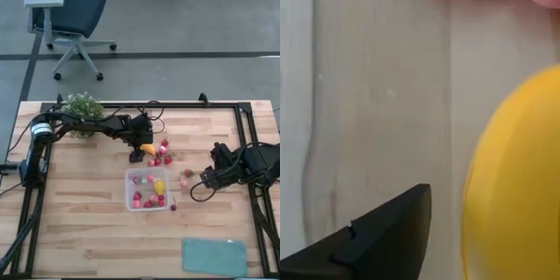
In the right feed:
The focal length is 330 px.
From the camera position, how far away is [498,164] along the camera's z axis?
89 mm

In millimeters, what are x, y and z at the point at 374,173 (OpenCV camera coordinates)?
(-16, 13, 128)

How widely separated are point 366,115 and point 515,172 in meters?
0.066

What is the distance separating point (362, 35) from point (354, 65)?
0.012 m

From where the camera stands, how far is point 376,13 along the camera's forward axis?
134 millimetres

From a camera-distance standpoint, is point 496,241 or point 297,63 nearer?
point 496,241

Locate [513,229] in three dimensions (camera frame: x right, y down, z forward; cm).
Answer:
(2.5, 2.4, 8.5)

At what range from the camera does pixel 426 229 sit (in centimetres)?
10.1

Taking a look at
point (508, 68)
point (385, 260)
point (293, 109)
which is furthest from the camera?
point (293, 109)

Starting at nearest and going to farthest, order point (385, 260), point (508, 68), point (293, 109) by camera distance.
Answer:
point (385, 260), point (508, 68), point (293, 109)

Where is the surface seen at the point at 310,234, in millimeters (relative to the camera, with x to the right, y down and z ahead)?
(-40, 35, 133)

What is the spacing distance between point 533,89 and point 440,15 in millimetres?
53

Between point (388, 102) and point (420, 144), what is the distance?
2.0cm

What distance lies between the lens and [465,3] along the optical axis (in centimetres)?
12.4

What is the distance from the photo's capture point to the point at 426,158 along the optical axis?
12.3cm

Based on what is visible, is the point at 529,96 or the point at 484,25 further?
the point at 484,25

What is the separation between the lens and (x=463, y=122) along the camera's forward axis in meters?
0.120

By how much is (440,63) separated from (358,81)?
0.106 feet

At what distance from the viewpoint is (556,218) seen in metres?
0.082

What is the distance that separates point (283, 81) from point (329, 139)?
30mm

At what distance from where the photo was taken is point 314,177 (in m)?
0.135

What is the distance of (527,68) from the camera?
0.115m

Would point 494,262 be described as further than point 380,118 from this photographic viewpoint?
No
